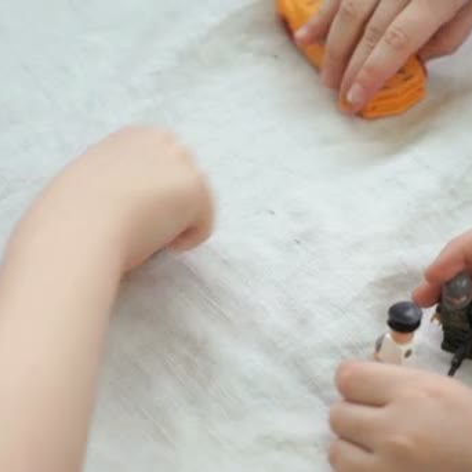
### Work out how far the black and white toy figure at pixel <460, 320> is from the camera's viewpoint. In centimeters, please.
Maybe 57.5 centimeters.

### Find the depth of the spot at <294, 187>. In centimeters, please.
The camera is 64.1 centimeters from the spot at <294, 187>.

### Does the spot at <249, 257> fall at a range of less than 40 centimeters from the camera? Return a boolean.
False

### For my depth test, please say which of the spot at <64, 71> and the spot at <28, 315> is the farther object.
That would be the spot at <64, 71>.

